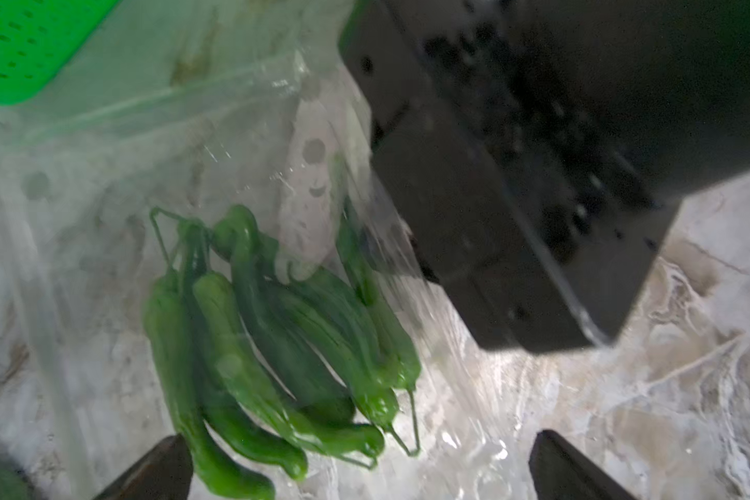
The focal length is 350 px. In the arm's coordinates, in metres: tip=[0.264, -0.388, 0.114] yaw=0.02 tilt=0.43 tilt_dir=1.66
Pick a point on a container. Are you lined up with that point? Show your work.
Container: pixel (252, 138)
Where the gripper would land: (369, 341)
Gap right in the picture ~ -0.063 m
Gap up in the picture ~ 0.104 m
Picture right, in the arm's axes = (cos(yaw), sin(yaw)) = (cos(0.02), sin(0.02)) = (1.000, 0.020)
Picture up, in the arm's axes = (-sin(yaw), cos(yaw)) = (-0.020, 1.000)
Move = gap right * picture right + gap up * picture up = -0.063 * (1.000, 0.020) + 0.104 * (-0.020, 1.000) = (-0.065, 0.103) m
New position = tip + move = (0.264, -0.388) + (-0.065, 0.103) = (0.199, -0.285) m
Distance to move = sqrt((-0.065)**2 + 0.103**2) = 0.122 m
Lined up (within 0.02 m)? 0.122 >= 0.02, so no
